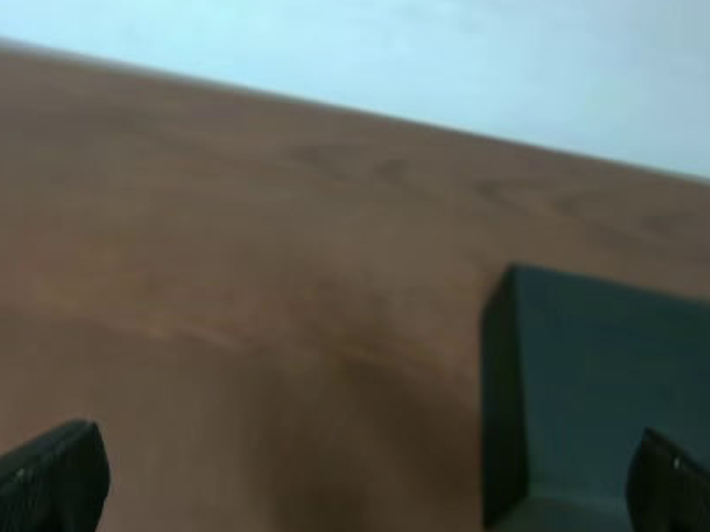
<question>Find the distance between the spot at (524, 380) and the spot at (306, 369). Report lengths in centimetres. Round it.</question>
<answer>16 cm</answer>
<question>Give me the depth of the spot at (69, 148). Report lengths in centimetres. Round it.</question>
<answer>56 cm</answer>
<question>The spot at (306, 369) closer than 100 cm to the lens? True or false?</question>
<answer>true</answer>
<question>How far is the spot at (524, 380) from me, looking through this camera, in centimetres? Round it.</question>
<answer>37 cm</answer>
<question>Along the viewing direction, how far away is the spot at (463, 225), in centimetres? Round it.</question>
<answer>58 cm</answer>
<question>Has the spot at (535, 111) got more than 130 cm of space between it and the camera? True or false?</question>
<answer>false</answer>
